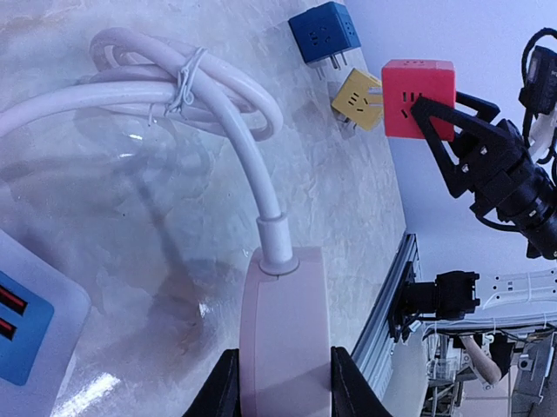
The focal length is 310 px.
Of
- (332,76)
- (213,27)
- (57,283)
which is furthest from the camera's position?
(332,76)

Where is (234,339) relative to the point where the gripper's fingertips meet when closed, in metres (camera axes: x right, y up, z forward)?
(-0.032, -0.038, 0.102)

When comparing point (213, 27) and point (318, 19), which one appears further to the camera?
point (318, 19)

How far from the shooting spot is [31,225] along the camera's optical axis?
0.10 m

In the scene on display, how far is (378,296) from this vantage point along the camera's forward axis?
1.516ft

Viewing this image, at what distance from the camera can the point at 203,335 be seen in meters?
0.18

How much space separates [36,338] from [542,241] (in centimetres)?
35.9

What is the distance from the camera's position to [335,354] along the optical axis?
0.08 metres

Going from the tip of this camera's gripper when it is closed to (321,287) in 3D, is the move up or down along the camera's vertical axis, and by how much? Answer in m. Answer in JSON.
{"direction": "up", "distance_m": 0.026}

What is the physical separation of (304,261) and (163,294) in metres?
0.10

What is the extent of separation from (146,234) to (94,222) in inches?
1.23

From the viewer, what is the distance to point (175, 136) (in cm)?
17.7

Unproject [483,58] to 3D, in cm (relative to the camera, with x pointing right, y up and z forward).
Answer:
(43.4, 32.1, 49.7)

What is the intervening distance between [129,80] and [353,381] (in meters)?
0.11

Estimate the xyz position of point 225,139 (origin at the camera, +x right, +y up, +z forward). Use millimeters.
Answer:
(-38, 50, 214)

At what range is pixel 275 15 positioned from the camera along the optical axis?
292mm

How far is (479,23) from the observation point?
471 millimetres

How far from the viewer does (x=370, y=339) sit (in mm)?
407

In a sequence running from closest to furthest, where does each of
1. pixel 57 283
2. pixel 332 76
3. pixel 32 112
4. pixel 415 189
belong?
pixel 32 112
pixel 57 283
pixel 332 76
pixel 415 189

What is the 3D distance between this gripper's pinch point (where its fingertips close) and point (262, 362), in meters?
0.02

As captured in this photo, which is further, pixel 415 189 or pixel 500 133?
pixel 415 189

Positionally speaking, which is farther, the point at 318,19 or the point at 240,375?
the point at 318,19

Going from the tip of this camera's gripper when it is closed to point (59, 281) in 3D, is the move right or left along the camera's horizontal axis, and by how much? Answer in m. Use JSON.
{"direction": "left", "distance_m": 0.079}

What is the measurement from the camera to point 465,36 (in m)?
0.50

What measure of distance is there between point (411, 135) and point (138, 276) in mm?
222

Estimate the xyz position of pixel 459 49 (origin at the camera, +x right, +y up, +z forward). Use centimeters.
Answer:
(38.8, 34.5, 51.8)

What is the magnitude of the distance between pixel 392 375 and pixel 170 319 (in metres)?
0.50
